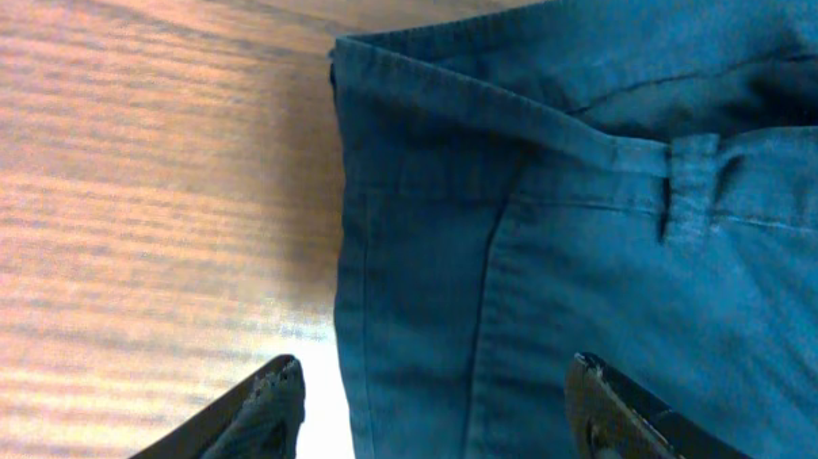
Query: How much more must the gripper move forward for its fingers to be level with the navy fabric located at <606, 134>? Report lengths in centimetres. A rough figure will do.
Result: 8 cm
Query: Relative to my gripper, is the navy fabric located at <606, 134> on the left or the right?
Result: right
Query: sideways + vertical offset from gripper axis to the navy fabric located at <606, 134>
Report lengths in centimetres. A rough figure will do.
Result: right by 6 cm; up by 3 cm
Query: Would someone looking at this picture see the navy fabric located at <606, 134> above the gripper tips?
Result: yes
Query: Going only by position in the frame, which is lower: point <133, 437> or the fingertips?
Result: point <133, 437>
